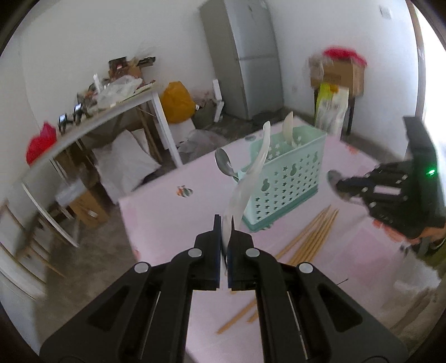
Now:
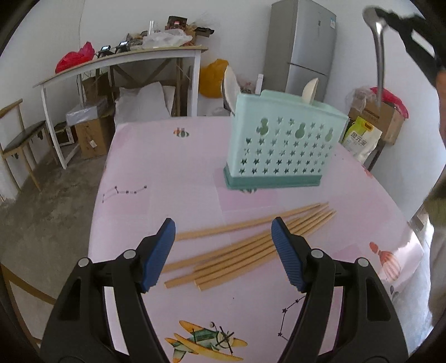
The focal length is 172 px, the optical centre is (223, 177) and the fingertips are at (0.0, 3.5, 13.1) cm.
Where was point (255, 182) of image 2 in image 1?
[270, 218]
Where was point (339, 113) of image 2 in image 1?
[319, 137]
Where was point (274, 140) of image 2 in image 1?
[276, 187]
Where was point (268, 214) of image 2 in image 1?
[289, 240]
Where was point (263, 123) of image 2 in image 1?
[265, 182]
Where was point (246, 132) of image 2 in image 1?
[254, 195]
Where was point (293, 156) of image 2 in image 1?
[292, 187]
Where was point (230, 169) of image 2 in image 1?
[249, 220]
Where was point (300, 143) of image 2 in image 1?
[295, 176]
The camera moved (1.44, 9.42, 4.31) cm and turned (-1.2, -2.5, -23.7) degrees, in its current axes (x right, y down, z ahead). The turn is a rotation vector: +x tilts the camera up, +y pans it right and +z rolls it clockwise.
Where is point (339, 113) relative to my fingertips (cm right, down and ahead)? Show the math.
Match in image 1: (319, 137)
Lens distortion: too large to triangulate
Depth by eye ≈ 20.3 cm
Right of the camera ≈ 17.4 cm
Down from the camera ≈ -9.7 cm
Offset = (right, down, depth) − fingertips = (17.4, -9.7, 20.3) − (0.0, 3.5, 13.1) = (17.4, -13.2, 7.2) cm
Is that point where the fingertips would close? no
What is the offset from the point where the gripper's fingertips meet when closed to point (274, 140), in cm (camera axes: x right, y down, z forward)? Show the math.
Match in image 1: (276, 187)
Lens distortion: small
With the camera's turn undone = (276, 187) rotated by (1.2, 2.5, 23.7) degrees = (276, 206)
Parallax in y = 206 − 140 = 66 px
Pixels from centre = 206 − 177 = 29 px
Depth = (focal length × move down − pixels from centre × move ahead) ÷ parallax = (172 × 9.42 − 29 × 4.31) ÷ 66 = (1620.24 − 124.99) ÷ 66 = 1495.25 ÷ 66 = 22.7 cm
Right of the camera ≈ 7.1 cm
Down from the camera ≈ -5.1 cm
Offset = (right, down, depth) − fingertips = (7.1, -5.1, 22.7) − (0.0, 3.5, 13.1) = (7.1, -8.6, 9.6) cm
Is that point where the fingertips would close? no
